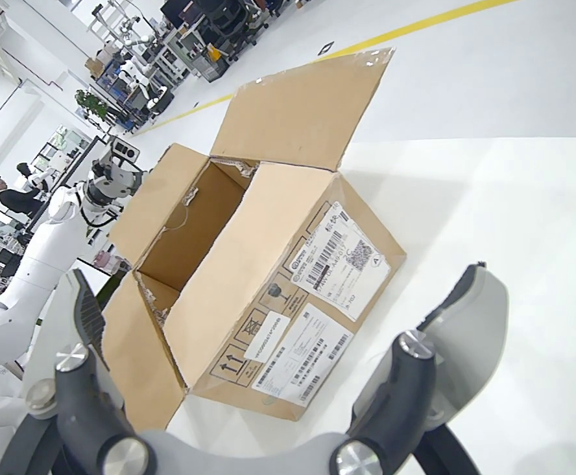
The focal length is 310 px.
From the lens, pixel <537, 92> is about 115 cm away.
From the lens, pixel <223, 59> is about 418 cm away.
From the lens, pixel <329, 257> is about 30 cm away.
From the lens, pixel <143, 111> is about 543 cm away.
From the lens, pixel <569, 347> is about 24 cm away.
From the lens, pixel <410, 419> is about 7 cm away.
